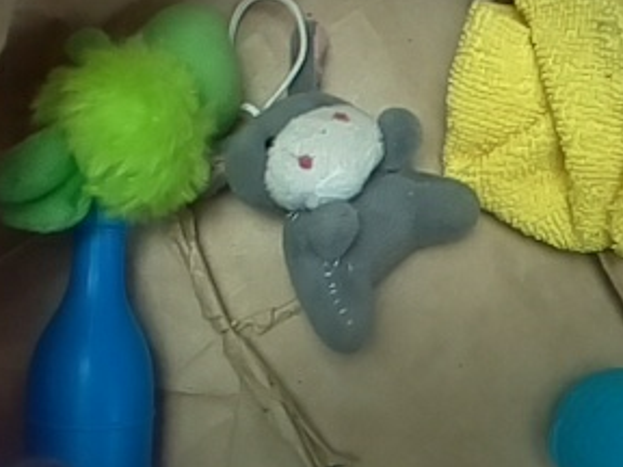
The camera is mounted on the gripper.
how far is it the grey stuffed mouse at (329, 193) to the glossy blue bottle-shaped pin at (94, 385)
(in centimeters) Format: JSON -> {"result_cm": 7.6}
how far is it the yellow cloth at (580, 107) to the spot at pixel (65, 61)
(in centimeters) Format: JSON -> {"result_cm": 12.7}
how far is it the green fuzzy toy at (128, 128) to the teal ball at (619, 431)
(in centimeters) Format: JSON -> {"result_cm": 14.8}
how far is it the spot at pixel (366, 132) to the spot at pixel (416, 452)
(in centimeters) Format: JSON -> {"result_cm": 10.0}
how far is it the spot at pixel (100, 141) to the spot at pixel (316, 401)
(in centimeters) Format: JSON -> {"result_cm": 9.9}
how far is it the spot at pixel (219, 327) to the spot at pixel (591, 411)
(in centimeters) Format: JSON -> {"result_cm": 10.7}
